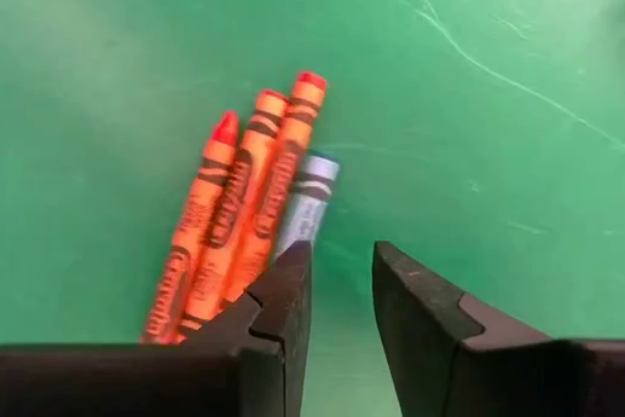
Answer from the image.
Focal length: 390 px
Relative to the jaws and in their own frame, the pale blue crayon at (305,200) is 13 millimeters left, 14 millimeters up and 12 millimeters forward.
